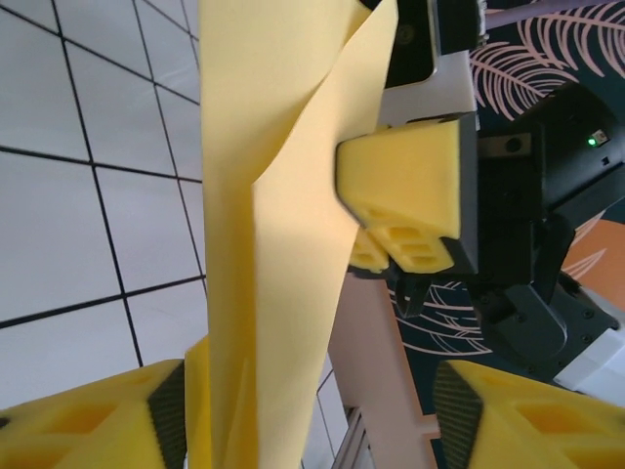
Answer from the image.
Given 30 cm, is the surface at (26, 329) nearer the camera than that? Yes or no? Yes.
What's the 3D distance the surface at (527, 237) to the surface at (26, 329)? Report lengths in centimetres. Roughly 25.3 cm.
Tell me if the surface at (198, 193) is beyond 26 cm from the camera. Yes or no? Yes.
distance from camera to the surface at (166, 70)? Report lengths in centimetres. Roughly 41.0 cm.
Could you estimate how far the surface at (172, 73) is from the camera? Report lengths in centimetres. Roughly 42.1 cm.
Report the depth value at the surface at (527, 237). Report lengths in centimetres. Roughly 15.1 cm.
